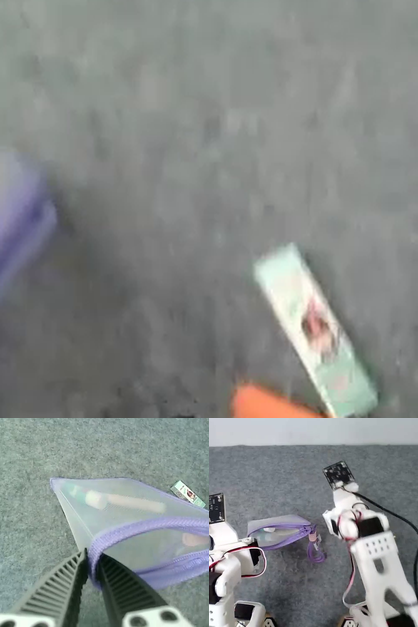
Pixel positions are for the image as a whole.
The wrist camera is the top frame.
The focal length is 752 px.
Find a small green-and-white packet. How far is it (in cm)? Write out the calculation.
Pixel: (315, 333)
Opposite edges: (292, 346), (338, 322)
Size in the image = √((338 − 292)² + (346 − 322)²) = 52 px
Real size ≈ 1.7 cm
Depth = focal length × real size ÷ size in the image = 752 × 1.7 ÷ 52 = 24.6 cm
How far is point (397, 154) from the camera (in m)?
0.286
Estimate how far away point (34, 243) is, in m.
0.248
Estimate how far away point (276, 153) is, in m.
0.280
